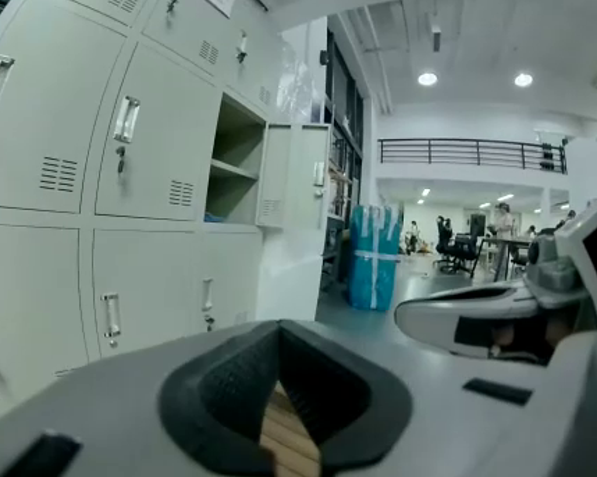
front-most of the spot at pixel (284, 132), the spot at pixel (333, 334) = the spot at pixel (333, 334)
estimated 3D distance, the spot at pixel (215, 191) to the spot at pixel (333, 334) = 100.8 centimeters
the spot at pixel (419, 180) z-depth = 498.4 centimeters
